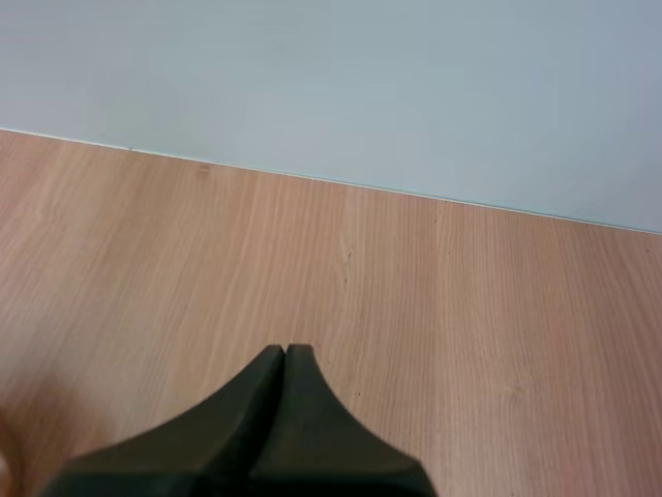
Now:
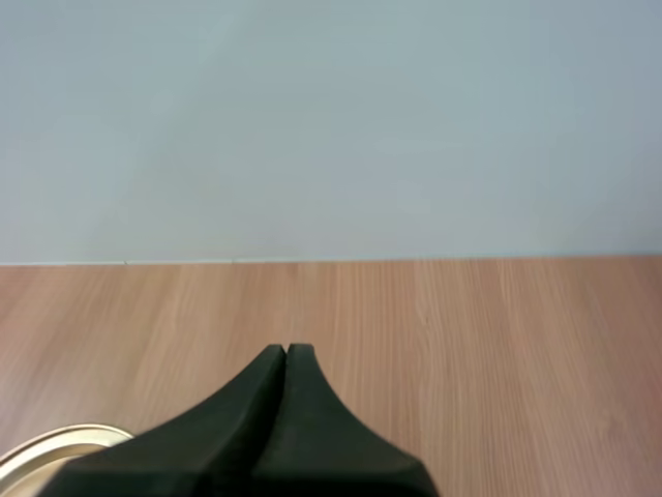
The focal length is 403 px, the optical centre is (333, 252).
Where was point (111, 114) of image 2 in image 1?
out of view
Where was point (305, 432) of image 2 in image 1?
on the gripper
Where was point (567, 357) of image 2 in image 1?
[487, 317]
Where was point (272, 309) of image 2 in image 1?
[170, 214]
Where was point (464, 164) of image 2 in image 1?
[429, 74]
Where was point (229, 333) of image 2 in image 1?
[111, 236]
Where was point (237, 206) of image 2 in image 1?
[134, 74]
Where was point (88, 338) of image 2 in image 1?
out of view
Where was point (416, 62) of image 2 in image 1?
out of view
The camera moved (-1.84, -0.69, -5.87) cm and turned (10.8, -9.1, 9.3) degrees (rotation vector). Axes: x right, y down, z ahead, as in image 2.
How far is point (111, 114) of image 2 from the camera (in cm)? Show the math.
In image 1: out of view, so can't triangulate
Estimated depth ≈ 31.8 cm
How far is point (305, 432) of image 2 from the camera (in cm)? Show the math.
In image 1: it moves with the camera, so can't triangulate
Estimated depth ≈ 6.5 cm
